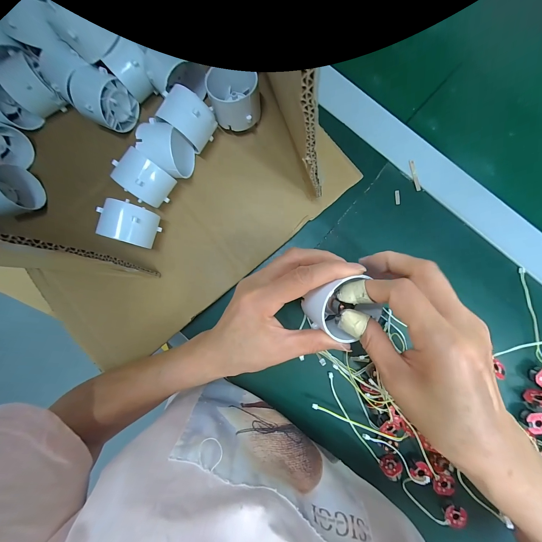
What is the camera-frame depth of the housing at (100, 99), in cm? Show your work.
Edge pixels: (69, 77), (137, 121)
Real span across the view ≈ 8.4 cm
Span in pixels = √((137 - 69)² + (121 - 77)²) = 81 px
Focal length ≈ 240 px
Depth = focal length × real span / span in pixels = 240 × 8.4 / 81 = 24.9 cm
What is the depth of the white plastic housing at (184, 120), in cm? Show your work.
Edge pixels: (165, 96), (213, 139)
Real span across the view ≈ 6.4 cm
Span in pixels = √((213 - 165)² + (139 - 96)²) = 64 px
Depth = focal length × real span / span in pixels = 240 × 6.4 / 64 = 24.0 cm
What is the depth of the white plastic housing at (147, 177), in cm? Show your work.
Edge pixels: (114, 160), (167, 202)
Real span across the view ≈ 6.7 cm
Span in pixels = √((167 - 114)² + (202 - 160)²) = 68 px
Depth = focal length × real span / span in pixels = 240 × 6.7 / 68 = 23.6 cm
